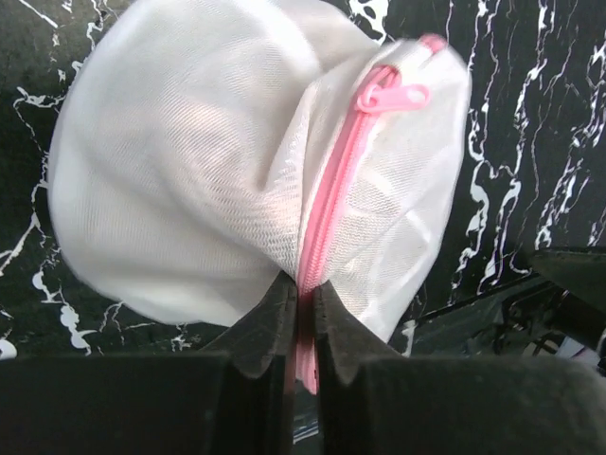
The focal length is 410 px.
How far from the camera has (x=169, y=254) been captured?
0.143 metres

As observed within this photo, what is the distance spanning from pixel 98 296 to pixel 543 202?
1.268 feet

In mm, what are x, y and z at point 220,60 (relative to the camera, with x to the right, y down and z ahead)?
(-28, -56, 138)

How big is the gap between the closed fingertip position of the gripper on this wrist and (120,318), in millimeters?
142

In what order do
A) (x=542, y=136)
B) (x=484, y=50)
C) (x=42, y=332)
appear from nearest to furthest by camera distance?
(x=42, y=332) → (x=484, y=50) → (x=542, y=136)

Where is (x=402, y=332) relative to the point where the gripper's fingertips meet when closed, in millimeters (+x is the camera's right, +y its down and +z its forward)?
(88, 73, 209)

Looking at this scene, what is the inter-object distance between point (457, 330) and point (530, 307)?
4.00 inches

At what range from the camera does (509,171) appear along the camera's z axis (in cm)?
34.8

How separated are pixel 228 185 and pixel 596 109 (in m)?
0.401

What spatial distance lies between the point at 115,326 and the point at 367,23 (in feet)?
0.761

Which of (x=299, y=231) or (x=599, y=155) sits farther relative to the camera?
(x=599, y=155)

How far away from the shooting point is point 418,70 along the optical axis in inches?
5.24

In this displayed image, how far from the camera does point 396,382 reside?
33mm

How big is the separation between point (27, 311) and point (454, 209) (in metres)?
0.298

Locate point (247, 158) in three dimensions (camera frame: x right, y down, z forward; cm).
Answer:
(-1.7, -2.1, 12.9)

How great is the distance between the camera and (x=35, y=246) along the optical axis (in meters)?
0.205

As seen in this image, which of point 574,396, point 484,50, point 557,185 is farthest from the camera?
point 557,185

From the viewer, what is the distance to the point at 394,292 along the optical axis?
164 mm

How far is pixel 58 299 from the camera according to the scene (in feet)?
0.714

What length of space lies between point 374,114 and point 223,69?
0.174 ft

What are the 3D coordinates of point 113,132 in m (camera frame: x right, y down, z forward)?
(-0.064, -0.032, 0.140)

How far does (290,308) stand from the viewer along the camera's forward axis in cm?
10.7

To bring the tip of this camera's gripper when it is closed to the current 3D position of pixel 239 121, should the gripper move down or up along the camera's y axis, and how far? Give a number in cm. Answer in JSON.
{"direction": "up", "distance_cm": 5.3}

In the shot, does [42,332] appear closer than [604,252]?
No

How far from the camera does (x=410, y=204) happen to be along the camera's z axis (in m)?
0.148

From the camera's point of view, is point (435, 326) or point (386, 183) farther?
point (435, 326)

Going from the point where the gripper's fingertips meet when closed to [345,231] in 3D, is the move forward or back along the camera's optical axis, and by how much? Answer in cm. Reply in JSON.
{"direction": "back", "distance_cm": 1.8}
